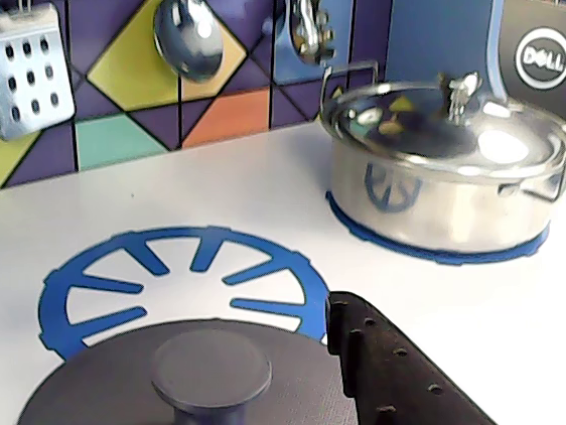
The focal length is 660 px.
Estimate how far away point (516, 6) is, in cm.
61.2
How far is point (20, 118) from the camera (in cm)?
26.9
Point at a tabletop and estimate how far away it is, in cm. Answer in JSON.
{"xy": [254, 193], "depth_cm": 30.9}
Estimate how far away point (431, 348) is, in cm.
20.4
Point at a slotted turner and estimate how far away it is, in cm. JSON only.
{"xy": [29, 68], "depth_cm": 27.0}
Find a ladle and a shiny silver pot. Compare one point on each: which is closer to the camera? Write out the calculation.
Ladle: at (188, 37), depth ≈ 29.8 cm
Shiny silver pot: at (440, 178), depth ≈ 24.6 cm
Comparison: 24.6 < 29.8
Closer to the camera: shiny silver pot
